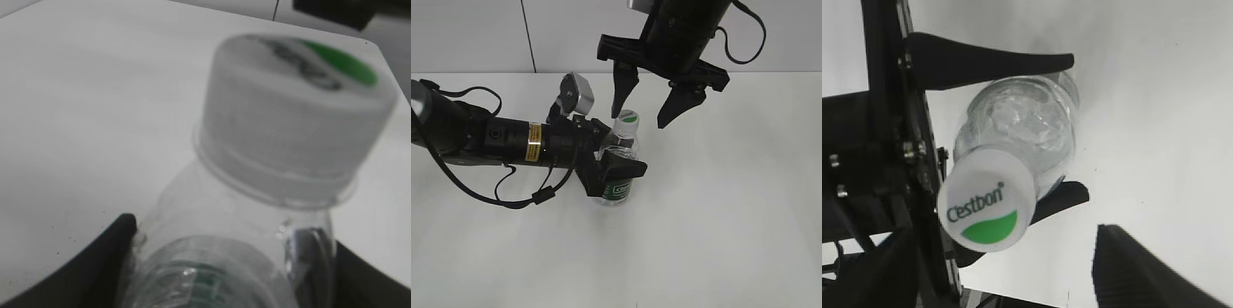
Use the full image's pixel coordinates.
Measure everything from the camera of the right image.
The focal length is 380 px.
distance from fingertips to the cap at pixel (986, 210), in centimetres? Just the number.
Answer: 1.5
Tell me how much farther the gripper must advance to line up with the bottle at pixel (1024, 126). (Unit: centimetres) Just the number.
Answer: 6.4
